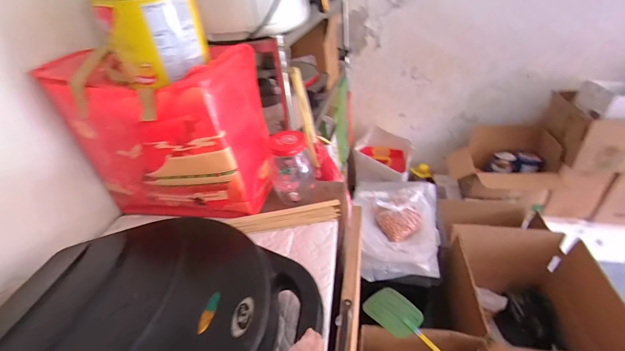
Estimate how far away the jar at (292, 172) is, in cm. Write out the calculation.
Endpoints: (288, 130), (295, 203)
Real size ≈ 16.8 cm
Size in pixels = √((295 − 288)² + (203 − 130)²) = 73 px
Focal length ≈ 300 px
Depth = focal length × real size / size in pixels = 300 × 16.8 / 73 = 69.0 cm
